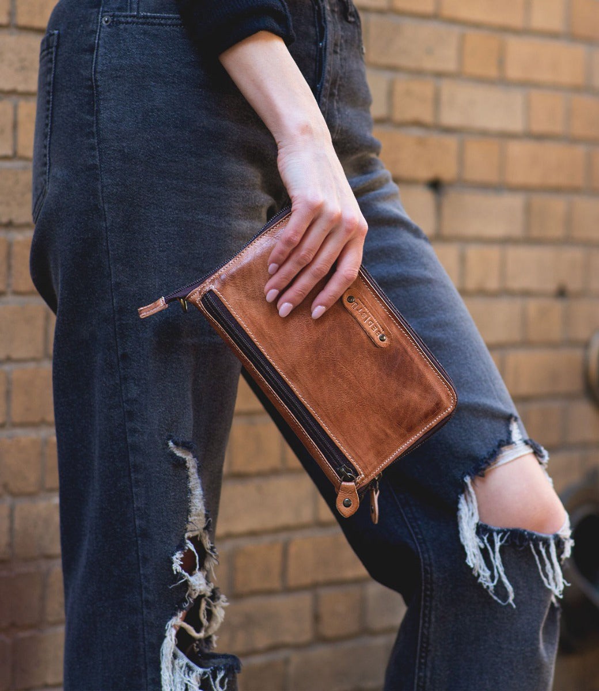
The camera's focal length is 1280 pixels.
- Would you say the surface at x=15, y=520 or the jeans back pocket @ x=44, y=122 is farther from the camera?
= surface at x=15, y=520
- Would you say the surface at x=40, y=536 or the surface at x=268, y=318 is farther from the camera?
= surface at x=40, y=536
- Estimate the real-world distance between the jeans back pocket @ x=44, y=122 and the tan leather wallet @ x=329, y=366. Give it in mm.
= 291
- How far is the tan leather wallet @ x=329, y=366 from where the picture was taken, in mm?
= 954
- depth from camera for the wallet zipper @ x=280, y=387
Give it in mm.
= 945
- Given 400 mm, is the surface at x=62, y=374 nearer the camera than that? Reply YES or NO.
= NO.
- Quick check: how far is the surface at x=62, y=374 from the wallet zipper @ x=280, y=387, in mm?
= 173
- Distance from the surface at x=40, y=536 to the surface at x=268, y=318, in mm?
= 571
